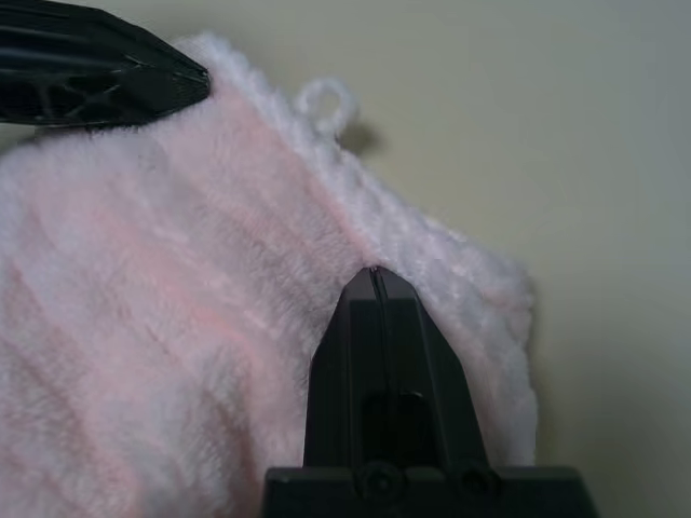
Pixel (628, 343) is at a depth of 145 mm.
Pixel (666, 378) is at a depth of 141 mm.
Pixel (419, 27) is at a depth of 194 mm.
